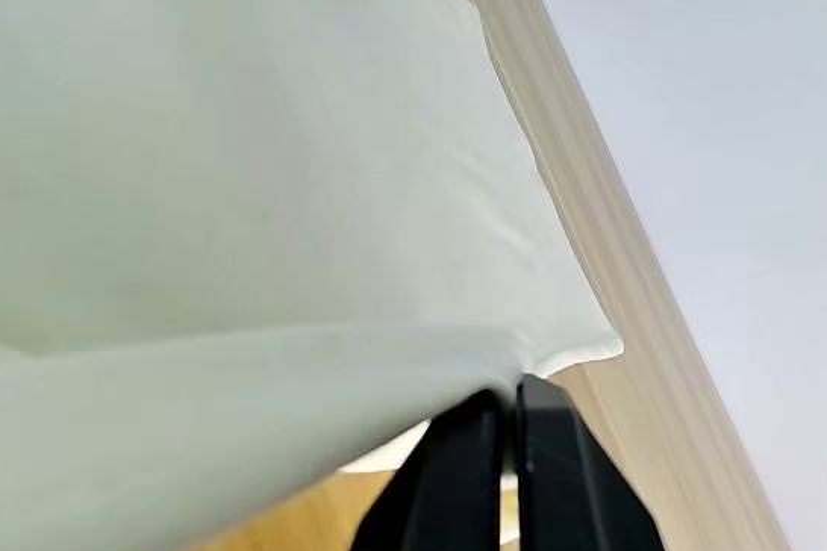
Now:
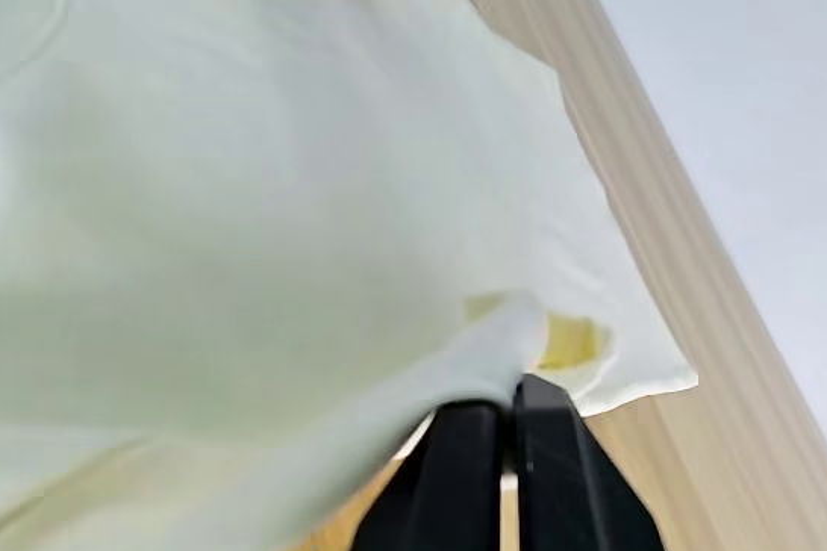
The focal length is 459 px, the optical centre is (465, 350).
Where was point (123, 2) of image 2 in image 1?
out of view
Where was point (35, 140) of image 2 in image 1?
out of view
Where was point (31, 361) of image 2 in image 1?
out of view
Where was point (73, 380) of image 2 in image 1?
out of view
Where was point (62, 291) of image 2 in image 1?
out of view
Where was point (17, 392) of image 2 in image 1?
out of view
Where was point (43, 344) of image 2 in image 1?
out of view
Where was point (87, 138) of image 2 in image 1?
out of view
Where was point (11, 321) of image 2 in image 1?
out of view
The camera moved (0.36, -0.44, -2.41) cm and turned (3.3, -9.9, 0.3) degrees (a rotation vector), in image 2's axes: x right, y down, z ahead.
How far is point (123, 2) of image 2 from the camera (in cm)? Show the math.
Match in image 1: out of view, so can't triangulate
Depth by eye ≈ 18.6 cm
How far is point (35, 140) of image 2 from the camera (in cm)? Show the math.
Match in image 1: out of view, so can't triangulate
Depth by eye ≈ 16.4 cm
